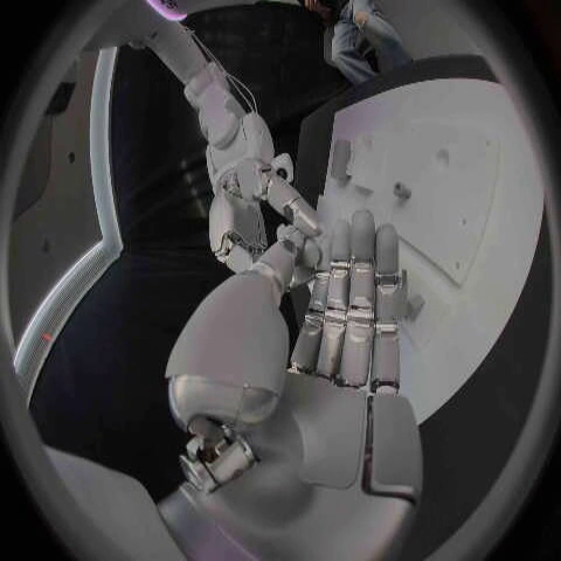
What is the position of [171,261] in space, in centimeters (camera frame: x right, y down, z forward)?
(-103.6, -15.4, 125.2)

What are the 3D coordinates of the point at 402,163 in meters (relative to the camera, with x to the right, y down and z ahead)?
(0.131, -0.105, 0.126)

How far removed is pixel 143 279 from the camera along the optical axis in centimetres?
104.0

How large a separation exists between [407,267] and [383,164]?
0.349ft

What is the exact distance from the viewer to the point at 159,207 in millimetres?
1173

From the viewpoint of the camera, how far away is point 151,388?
551 millimetres

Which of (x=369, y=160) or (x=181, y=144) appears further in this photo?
(x=181, y=144)

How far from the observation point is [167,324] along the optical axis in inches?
32.21

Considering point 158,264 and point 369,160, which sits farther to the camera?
point 158,264

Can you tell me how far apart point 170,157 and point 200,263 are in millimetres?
772

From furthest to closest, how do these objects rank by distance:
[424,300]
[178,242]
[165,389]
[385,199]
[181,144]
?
1. [178,242]
2. [181,144]
3. [165,389]
4. [385,199]
5. [424,300]

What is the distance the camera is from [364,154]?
185mm

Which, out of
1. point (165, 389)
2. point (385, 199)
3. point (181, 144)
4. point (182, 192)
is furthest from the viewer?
point (182, 192)

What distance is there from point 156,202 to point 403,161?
1.749 meters

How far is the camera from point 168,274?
1.135 metres

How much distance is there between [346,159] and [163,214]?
163.9 cm

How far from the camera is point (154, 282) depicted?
3.420ft

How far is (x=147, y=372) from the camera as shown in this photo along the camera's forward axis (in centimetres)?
59.7

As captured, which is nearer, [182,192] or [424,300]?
[424,300]

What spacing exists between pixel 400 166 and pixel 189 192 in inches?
58.15

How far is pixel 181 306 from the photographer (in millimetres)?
931

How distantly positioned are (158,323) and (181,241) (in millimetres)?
800

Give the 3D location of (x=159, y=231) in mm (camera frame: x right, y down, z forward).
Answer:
(-1251, -406, 1290)
